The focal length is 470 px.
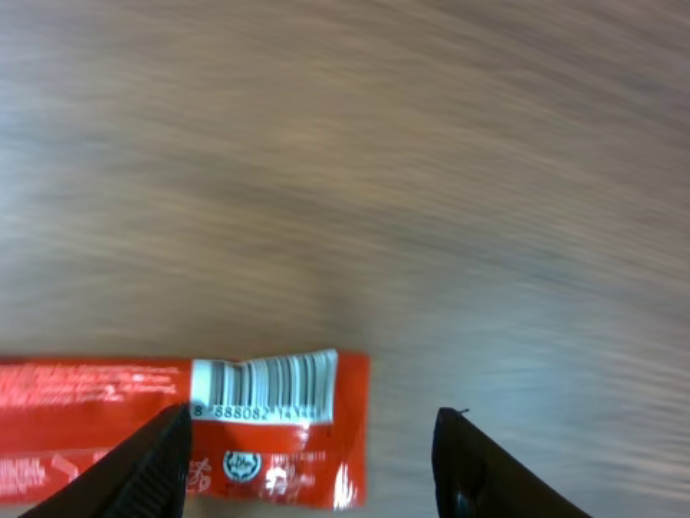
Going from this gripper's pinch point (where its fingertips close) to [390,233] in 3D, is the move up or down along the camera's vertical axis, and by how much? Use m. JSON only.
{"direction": "up", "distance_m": 0.041}

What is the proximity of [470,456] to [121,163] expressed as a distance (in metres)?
0.089

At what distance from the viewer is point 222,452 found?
93 mm

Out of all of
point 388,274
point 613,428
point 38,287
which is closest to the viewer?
point 38,287

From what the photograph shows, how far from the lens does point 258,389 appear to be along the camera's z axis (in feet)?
0.312

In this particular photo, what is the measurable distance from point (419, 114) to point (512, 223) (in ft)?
0.126

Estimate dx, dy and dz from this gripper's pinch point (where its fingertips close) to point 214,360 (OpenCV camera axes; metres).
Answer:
(-0.022, -0.012, 0.006)

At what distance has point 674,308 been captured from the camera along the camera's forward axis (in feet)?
0.472

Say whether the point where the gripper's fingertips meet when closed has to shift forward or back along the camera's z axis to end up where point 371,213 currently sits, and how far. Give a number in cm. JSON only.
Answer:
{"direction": "forward", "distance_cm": 2.0}

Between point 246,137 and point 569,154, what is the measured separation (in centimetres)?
8.9

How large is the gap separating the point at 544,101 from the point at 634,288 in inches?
2.35

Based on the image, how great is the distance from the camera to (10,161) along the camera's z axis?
0.299ft

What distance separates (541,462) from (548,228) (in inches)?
2.51

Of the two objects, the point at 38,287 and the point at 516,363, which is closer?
the point at 38,287

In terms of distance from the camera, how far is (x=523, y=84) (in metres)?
0.128

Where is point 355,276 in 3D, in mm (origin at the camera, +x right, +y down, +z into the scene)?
(2, 4, 114)

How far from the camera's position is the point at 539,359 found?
5.12 inches

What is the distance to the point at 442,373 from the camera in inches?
4.77

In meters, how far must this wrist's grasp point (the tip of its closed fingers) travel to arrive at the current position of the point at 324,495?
0.018

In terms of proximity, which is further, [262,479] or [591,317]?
[591,317]

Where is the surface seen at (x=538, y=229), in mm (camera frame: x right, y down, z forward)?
(52, -8, 130)

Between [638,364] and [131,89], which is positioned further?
[638,364]

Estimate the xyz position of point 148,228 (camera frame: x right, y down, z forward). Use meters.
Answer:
(-0.043, -0.007, 0.099)

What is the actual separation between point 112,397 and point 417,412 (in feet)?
0.235

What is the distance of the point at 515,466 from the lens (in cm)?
6.9

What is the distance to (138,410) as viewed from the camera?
0.294 ft

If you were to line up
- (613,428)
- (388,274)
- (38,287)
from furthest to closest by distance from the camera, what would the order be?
(613,428) → (388,274) → (38,287)
